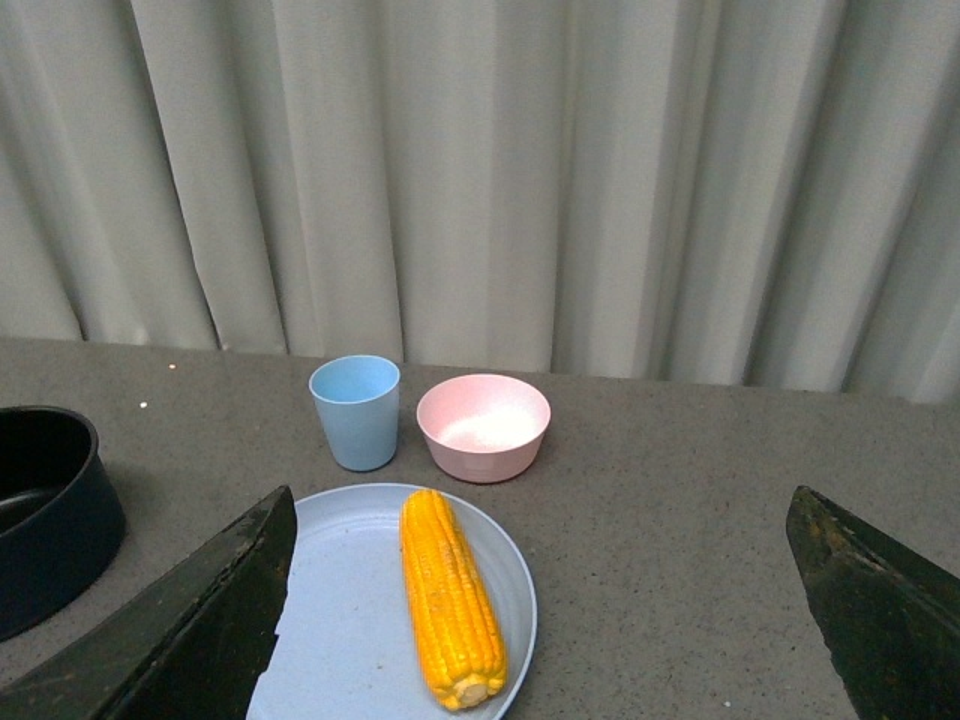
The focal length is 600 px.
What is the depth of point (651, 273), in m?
0.620
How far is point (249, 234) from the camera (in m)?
0.646
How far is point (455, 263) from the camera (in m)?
0.630
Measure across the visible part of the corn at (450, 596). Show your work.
Real size ≈ 4.8 cm
Opposite edges: (409, 605), (485, 590)
Size in the image = √((485 − 409)² + (605 − 590)²) = 77 px
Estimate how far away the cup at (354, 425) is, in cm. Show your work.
Real size ≈ 10.3 cm
Opposite edges: (354, 356), (354, 470)
Size in the image = 470 − 356 = 114 px
Depth = focal length × real size ÷ size in the image = 600 × 10.3 ÷ 114 = 54.2 cm
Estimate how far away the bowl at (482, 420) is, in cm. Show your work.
Real size ≈ 11.3 cm
Opposite edges: (420, 428), (545, 428)
Size in the image = 545 − 420 = 125 px
Depth = focal length × real size ÷ size in the image = 600 × 11.3 ÷ 125 = 54.2 cm
